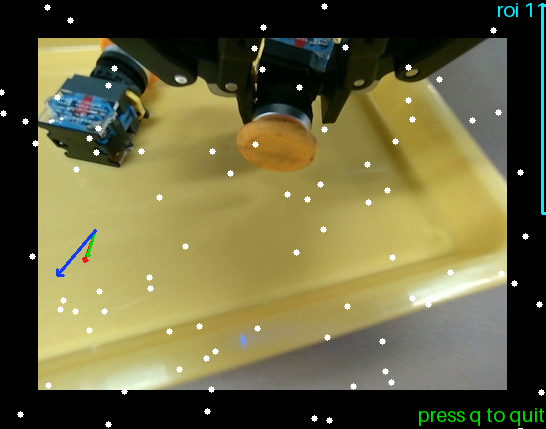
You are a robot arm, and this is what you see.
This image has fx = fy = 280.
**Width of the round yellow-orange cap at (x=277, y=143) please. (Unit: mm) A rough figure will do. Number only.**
38

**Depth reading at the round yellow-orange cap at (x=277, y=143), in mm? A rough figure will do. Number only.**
131

